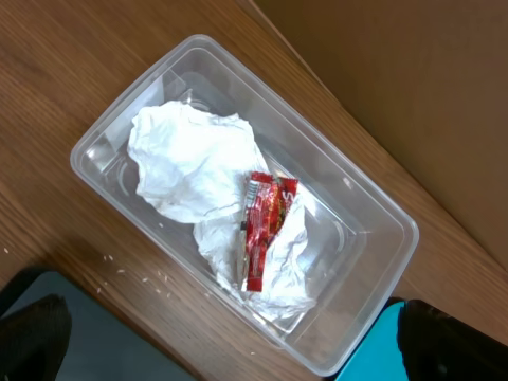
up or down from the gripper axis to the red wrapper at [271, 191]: down
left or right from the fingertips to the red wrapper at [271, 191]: right
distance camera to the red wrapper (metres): 0.401
